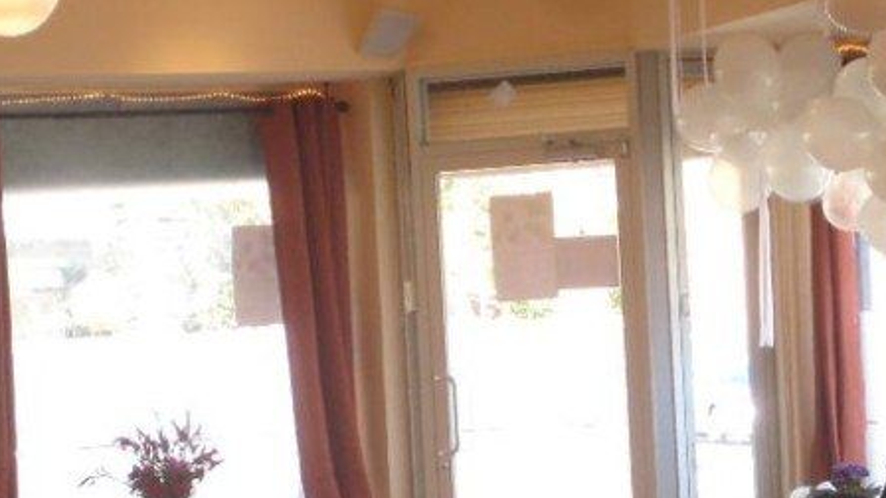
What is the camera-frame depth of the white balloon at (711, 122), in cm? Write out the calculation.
Opposite edges: (683, 94), (724, 144)
Actual size parallel to the image plane ≈ 22.0 cm
Size in pixels = √((724 − 683)² + (144 − 94)²) = 65 px
Focal length ≈ 2090 px
Depth = focal length × actual size ÷ size in pixels = 2090 × 22.0 ÷ 65 = 707.4 cm
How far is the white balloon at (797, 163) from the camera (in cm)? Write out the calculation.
Opposite edges: (794, 124), (794, 202)
Actual size parallel to the image plane ≈ 26.6 cm
Size in pixels = 202 − 124 = 78 px
Depth = focal length × actual size ÷ size in pixels = 2090 × 26.6 ÷ 78 = 712.7 cm
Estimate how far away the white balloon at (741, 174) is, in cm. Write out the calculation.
Opposite edges: (739, 135), (739, 213)
Actual size parallel to the image plane ≈ 26.9 cm
Size in pixels = 213 − 135 = 78 px
Depth = focal length × actual size ÷ size in pixels = 2090 × 26.9 ÷ 78 = 720.8 cm
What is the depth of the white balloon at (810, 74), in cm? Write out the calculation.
Opposite edges: (810, 31), (810, 103)
Actual size parallel to the image plane ≈ 23.7 cm
Size in pixels = 103 − 31 = 72 px
Depth = focal length × actual size ÷ size in pixels = 2090 × 23.7 ÷ 72 = 688.0 cm
